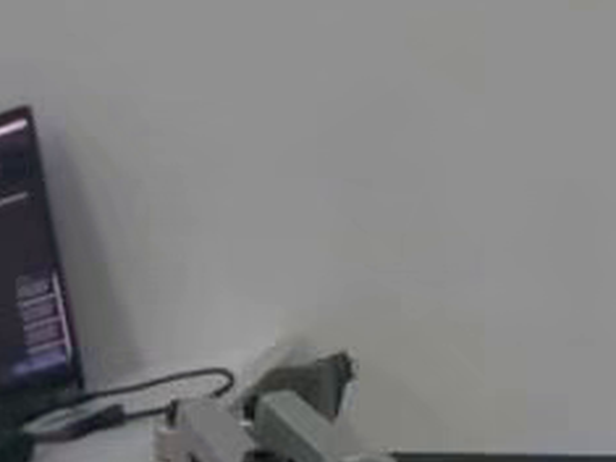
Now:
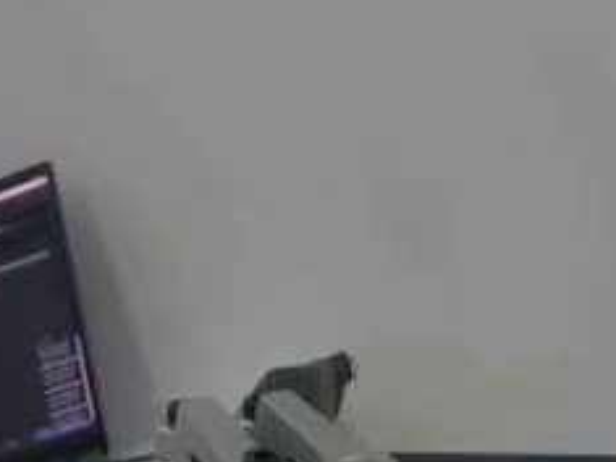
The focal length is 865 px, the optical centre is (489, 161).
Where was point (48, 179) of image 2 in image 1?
[27, 123]
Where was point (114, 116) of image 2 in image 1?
[92, 62]
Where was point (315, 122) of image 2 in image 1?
[290, 72]
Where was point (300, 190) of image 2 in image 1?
[274, 138]
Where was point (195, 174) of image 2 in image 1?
[172, 121]
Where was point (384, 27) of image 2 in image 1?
out of view
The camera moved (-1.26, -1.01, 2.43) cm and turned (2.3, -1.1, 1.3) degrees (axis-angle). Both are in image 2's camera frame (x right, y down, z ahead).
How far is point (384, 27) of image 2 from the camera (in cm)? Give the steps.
Same point in image 1: out of view, so can't triangulate
Depth by eye ≈ 71.0 cm
